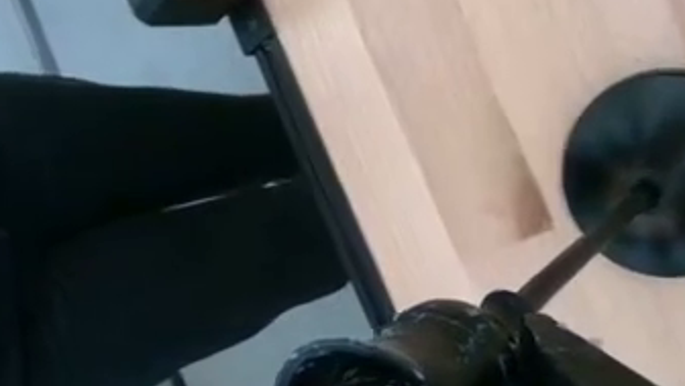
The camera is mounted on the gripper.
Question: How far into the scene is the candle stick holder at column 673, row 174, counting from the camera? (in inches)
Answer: 7.7 inches

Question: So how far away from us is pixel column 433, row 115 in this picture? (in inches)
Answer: 10.1 inches

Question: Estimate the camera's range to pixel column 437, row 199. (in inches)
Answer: 10.4 inches

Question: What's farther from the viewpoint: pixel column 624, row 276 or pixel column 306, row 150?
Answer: Pixel column 306, row 150

